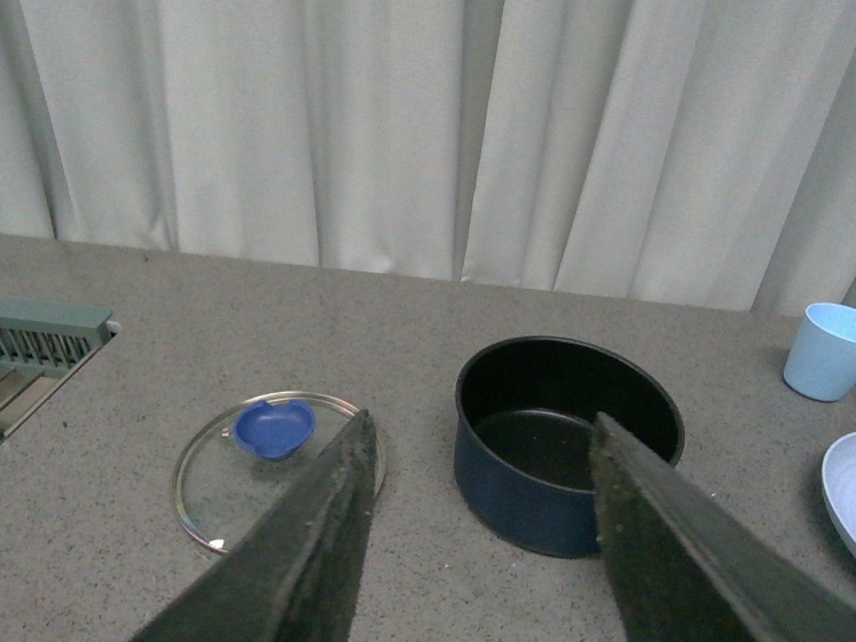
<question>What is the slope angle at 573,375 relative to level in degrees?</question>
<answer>85</answer>
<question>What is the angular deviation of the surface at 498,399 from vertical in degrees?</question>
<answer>5</answer>
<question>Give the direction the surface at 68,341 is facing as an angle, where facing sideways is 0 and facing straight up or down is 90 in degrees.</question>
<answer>2</answer>
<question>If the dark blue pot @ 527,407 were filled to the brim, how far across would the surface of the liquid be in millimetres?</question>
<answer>161</answer>
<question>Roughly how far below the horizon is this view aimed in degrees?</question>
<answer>33</answer>
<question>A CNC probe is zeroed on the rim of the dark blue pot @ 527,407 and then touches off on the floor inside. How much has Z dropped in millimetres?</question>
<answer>79</answer>
